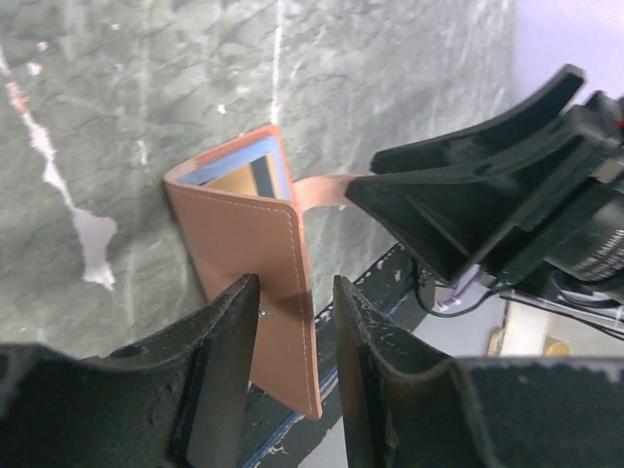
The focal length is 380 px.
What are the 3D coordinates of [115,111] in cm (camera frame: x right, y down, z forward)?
(-8.2, -5.2, 15.8)

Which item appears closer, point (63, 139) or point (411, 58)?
point (63, 139)

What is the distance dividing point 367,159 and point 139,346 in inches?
10.03

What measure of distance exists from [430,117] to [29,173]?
13.35 inches

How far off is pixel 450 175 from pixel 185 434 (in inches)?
6.31

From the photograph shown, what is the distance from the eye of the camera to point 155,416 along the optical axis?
2.17 inches

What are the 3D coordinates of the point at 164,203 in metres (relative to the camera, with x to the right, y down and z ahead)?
(-0.070, -0.016, 0.182)

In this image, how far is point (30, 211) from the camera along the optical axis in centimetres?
14.2

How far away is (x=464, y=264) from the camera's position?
20.0 centimetres

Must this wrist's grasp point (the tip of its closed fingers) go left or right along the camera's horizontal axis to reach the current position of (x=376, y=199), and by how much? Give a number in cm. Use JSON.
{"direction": "right", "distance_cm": 3.6}

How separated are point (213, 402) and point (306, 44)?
0.216 meters

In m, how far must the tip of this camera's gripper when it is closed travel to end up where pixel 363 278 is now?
0.192

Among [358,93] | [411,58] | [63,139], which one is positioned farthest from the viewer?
[411,58]

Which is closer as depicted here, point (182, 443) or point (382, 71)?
point (182, 443)

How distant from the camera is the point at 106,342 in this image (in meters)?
0.174

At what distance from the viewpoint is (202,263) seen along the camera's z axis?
190 millimetres

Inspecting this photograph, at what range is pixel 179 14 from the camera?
6.71 inches

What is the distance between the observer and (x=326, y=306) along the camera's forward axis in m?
0.301

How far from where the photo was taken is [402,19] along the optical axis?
0.306 meters

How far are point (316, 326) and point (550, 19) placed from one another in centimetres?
56.4

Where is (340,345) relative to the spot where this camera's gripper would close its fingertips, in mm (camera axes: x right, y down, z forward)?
(8, 14, -36)

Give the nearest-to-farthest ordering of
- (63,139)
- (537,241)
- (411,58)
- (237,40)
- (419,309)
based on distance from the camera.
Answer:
(63,139) → (537,241) → (237,40) → (411,58) → (419,309)

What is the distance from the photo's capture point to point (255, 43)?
0.670ft

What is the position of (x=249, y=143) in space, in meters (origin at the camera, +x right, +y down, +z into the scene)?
(-0.034, -0.050, 0.207)

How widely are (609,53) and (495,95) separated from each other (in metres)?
0.173

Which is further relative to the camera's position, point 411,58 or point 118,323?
point 411,58

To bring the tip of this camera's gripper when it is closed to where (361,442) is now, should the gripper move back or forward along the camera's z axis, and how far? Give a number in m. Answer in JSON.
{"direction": "back", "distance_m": 0.078}
